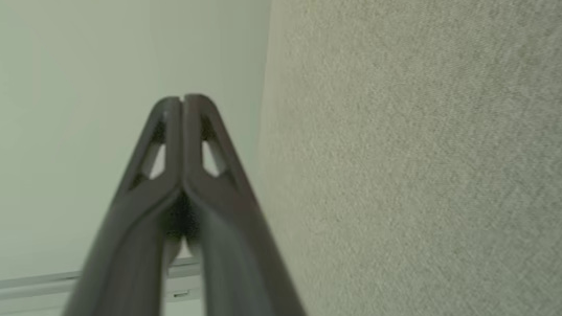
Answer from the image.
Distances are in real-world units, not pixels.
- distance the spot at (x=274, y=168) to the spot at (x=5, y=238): 74.0 centimeters
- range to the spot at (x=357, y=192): 32.0 centimeters
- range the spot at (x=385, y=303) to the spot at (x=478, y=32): 16.4 centimeters
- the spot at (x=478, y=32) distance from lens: 20.3 centimeters
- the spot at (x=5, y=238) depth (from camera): 98.6 centimeters
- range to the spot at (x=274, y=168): 49.6 centimeters
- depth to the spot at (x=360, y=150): 30.8 centimeters
